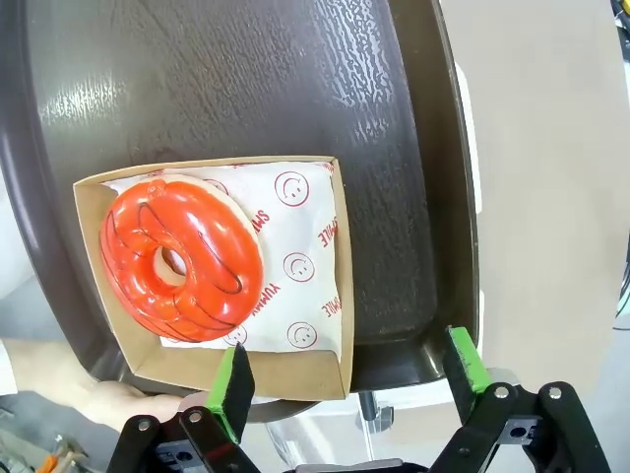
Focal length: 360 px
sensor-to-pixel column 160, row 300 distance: 16.6 centimetres.
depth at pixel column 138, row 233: 15.8 centimetres.
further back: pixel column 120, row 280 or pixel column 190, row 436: Pixel column 120, row 280.
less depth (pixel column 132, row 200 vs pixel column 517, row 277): Pixel column 132, row 200.
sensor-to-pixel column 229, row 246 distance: 14.9 centimetres.
